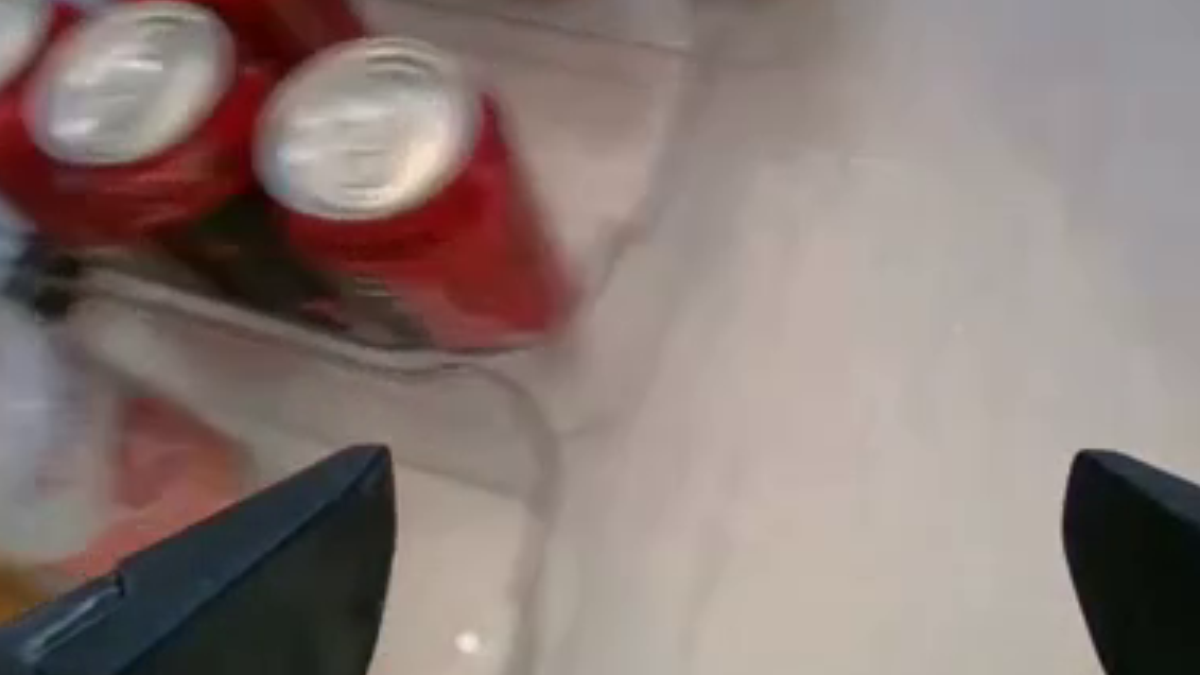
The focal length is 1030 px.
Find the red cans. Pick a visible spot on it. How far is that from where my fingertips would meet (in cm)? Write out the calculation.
Where the fingertips would meet: at (699, 500), depth ≈ 11.0 cm
Red cans: at (377, 186), depth ≈ 25.1 cm
Ahead = object depth - fingertip depth = 25.1 - 11.0 = 14.1 cm
Right of the fingertips ≈ -6.5 cm
Down from the fingertips ≈ -5.2 cm
Distance = √(ahead² + right² + down²) = √(14.1² + (-6.5)² + (-5.2)²) = 16.4 cm
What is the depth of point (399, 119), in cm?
25.8
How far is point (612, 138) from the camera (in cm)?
39.6
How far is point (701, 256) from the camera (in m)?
0.370
